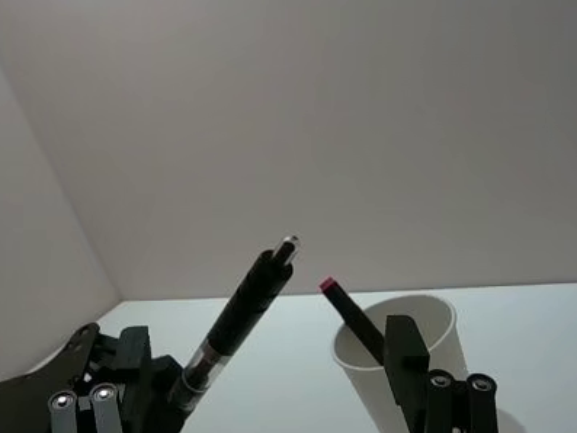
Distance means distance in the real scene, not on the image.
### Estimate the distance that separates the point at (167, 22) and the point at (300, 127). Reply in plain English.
Around 0.212 m.

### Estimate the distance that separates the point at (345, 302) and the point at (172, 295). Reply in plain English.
Around 0.581 m.

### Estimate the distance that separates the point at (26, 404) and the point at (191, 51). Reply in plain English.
Around 0.511 m.

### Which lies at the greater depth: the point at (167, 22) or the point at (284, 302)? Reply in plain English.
the point at (284, 302)

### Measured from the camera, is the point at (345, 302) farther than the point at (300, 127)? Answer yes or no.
No.

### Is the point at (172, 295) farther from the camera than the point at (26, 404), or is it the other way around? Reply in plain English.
The point at (172, 295), by depth.

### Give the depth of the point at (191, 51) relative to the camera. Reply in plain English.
0.684 m.

